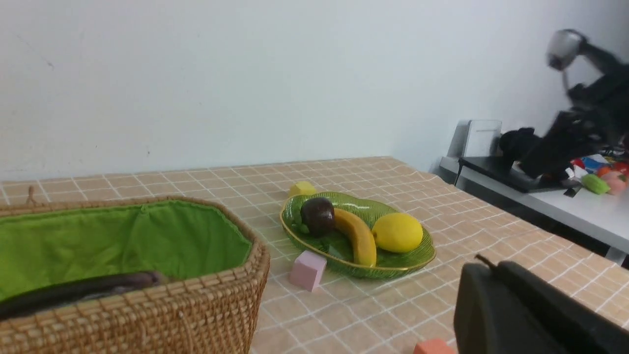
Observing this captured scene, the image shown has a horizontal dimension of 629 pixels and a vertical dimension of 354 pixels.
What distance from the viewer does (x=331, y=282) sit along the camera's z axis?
0.638m

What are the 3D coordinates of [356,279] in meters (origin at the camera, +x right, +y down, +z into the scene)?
(0.057, 0.144, 0.660)

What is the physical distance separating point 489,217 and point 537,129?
1085 millimetres

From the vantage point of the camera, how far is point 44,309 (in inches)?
13.69

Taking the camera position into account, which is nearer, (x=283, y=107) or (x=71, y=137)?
(x=71, y=137)

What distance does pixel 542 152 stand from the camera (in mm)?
469

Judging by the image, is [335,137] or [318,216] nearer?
[318,216]

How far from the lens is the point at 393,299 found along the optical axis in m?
0.633

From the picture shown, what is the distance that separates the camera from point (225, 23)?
2.692ft

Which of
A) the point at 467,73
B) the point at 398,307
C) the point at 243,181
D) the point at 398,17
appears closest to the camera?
the point at 398,307

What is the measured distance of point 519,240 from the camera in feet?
3.093

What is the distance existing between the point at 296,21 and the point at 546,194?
932mm

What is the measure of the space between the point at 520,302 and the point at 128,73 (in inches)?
30.76

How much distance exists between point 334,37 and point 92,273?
0.743 meters

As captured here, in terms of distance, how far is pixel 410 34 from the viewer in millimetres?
1151

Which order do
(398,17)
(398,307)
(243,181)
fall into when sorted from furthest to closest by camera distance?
(398,17)
(243,181)
(398,307)

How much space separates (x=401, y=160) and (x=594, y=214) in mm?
559

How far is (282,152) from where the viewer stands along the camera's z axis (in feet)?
3.467

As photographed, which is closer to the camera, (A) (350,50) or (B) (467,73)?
(A) (350,50)

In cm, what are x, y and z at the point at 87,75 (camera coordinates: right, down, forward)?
(-36.8, -17.1, 71.4)

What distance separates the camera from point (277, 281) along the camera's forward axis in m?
0.610

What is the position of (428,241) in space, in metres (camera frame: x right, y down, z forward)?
(0.180, 0.096, 0.725)

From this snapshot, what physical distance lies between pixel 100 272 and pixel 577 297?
2.403ft
